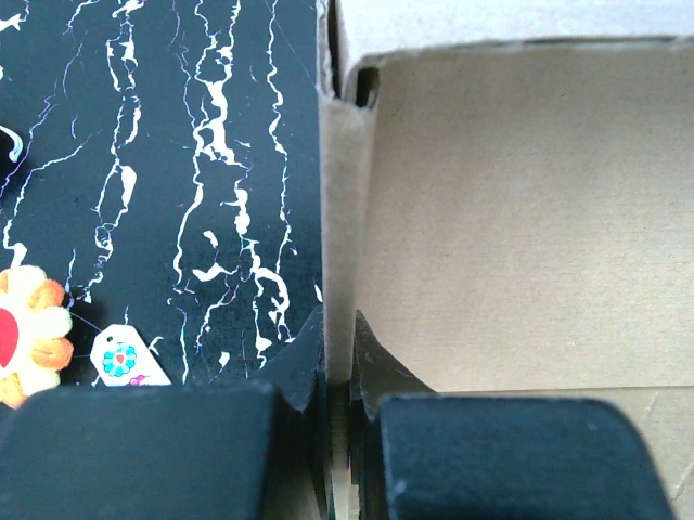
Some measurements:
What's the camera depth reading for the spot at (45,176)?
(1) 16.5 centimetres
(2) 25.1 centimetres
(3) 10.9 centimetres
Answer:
2
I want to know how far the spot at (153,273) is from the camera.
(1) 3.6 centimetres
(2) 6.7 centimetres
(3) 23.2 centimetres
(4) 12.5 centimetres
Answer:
3
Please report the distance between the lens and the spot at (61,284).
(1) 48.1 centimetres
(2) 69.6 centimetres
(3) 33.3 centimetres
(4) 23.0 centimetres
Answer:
4
